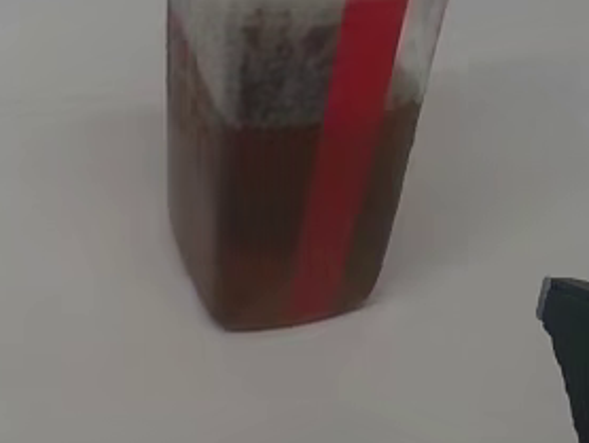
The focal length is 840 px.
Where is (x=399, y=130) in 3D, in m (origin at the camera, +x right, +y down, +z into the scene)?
(0.020, -0.017, 0.163)

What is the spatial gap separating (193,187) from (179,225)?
2.2 cm

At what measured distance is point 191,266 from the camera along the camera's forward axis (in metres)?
0.20

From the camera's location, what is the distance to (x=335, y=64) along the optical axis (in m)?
0.15

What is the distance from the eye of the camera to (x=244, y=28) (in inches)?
5.60

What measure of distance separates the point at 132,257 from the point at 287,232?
0.05 meters

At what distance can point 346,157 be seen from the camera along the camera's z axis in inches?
6.40

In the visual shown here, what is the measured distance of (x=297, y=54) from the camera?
0.479 ft

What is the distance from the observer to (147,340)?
0.18 m

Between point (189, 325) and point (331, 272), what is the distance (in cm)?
3.5

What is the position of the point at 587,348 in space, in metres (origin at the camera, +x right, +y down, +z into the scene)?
(0.032, 0.014, 0.097)

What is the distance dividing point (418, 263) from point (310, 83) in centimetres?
7.3

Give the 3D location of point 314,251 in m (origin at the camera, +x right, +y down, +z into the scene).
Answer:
(0.004, 0.006, 0.177)

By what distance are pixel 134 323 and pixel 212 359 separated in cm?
2.0

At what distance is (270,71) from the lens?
147 mm

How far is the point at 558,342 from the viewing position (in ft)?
0.34

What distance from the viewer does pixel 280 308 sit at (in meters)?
0.19
